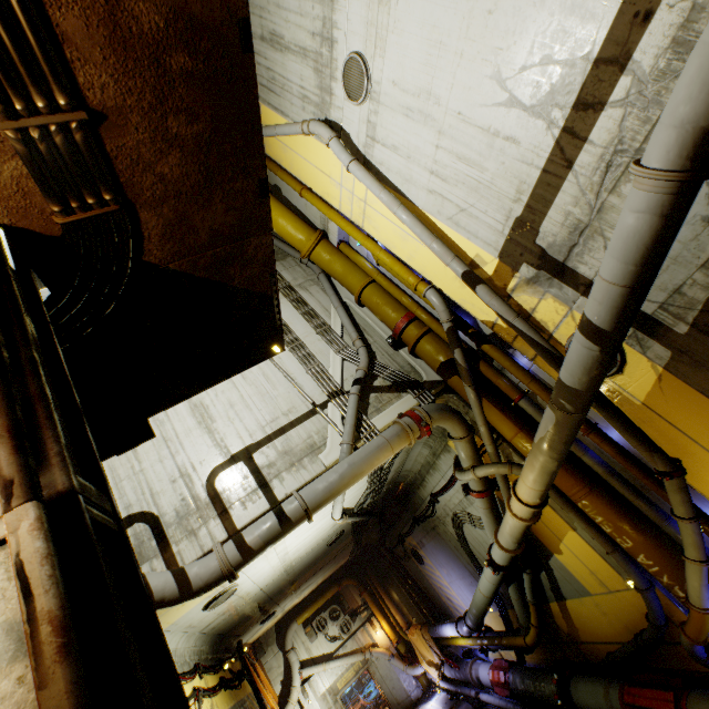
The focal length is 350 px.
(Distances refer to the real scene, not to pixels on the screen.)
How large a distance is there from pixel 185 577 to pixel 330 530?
687 cm

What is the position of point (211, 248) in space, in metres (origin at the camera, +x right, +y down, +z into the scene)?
(-1.39, -1.03, 3.45)

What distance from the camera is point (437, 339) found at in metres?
8.52

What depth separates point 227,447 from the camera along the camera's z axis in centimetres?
740

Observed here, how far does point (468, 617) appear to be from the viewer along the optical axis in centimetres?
1138

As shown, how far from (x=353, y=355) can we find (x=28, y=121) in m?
7.35

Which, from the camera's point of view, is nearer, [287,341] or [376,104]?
[376,104]

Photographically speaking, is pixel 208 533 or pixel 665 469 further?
pixel 208 533

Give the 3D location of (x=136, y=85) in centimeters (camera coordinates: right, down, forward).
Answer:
(-144, -177, 234)

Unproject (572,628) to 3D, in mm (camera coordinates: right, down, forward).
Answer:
(5632, 7094, 9172)

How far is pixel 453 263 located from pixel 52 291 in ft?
18.1

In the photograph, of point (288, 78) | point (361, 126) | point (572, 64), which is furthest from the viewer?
point (288, 78)

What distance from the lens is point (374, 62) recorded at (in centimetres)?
633

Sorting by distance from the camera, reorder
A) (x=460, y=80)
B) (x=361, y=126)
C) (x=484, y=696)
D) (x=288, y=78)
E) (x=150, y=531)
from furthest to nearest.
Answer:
(x=484, y=696)
(x=288, y=78)
(x=361, y=126)
(x=150, y=531)
(x=460, y=80)

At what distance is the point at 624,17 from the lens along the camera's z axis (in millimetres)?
3668

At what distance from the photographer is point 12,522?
3.88 feet

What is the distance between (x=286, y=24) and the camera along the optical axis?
7719mm

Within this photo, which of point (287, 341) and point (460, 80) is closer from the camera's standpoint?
point (460, 80)

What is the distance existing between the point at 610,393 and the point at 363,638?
20881 mm

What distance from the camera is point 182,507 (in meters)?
6.60

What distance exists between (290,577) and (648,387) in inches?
503

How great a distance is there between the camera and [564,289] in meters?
5.42

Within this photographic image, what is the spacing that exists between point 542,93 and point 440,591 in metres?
18.1
